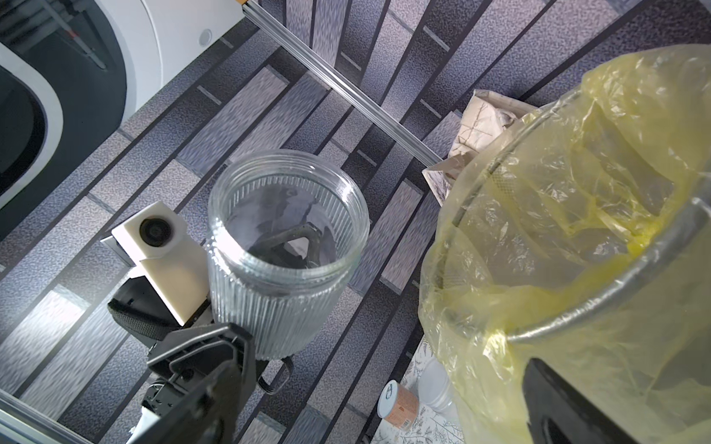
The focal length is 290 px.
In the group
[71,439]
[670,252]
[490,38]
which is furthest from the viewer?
[71,439]

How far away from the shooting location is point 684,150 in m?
0.178

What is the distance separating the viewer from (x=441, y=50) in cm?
61.4

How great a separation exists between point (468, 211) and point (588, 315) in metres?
0.199

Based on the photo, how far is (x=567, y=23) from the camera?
43.8 cm

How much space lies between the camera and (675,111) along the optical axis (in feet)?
0.566

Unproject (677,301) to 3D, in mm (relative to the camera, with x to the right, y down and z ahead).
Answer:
(142, 33, 115)

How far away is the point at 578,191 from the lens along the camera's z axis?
255 mm

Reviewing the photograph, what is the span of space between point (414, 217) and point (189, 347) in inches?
30.11

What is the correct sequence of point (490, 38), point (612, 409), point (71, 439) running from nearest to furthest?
1. point (612, 409)
2. point (490, 38)
3. point (71, 439)

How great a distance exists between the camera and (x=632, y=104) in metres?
0.199

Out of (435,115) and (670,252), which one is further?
(435,115)

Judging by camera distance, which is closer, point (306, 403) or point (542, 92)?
point (542, 92)

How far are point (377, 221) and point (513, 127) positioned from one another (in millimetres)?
577

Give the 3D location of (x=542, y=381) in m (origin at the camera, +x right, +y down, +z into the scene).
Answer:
(0.054, 0.043, 0.080)

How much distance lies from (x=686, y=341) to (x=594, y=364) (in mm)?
39

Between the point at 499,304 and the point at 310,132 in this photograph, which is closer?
the point at 499,304

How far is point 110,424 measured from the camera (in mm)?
670

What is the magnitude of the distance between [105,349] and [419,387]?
2.323 ft

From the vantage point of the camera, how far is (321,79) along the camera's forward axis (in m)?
0.892

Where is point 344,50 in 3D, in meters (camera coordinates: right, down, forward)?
(-0.027, -0.449, 0.792)

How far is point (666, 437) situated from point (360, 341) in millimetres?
725

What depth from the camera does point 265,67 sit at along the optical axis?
857 millimetres
